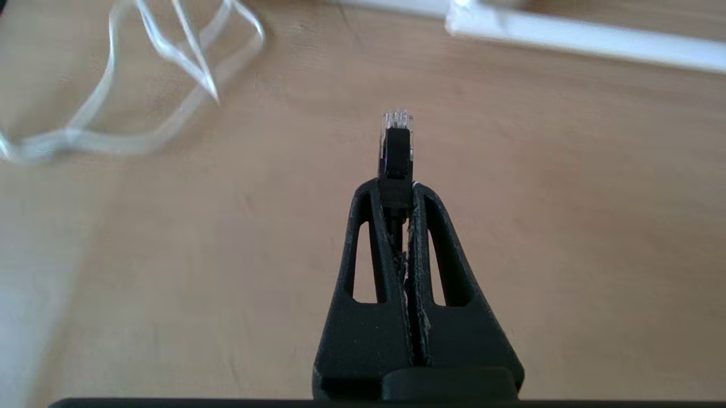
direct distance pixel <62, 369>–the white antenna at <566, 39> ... 28.6 cm
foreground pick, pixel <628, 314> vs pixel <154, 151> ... pixel <628, 314>
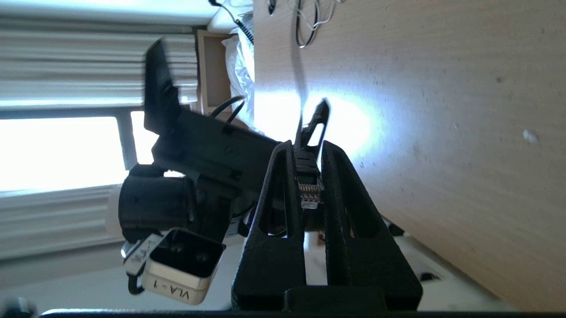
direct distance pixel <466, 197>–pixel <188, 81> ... 237.3 cm
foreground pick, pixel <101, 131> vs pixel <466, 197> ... pixel <466, 197>
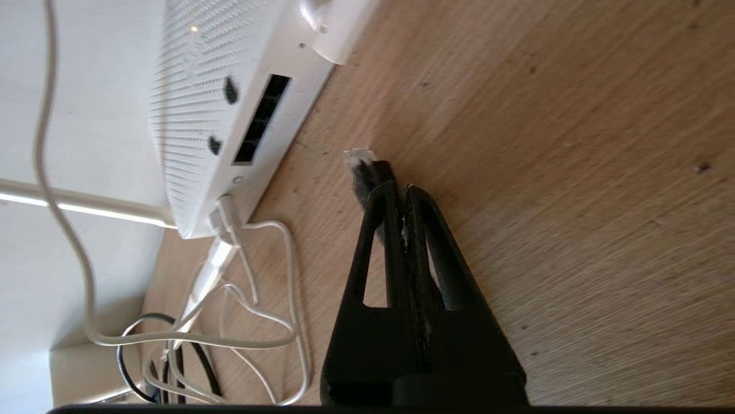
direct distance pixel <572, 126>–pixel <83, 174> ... 31.0 cm
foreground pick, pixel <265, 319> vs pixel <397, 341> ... pixel <397, 341>
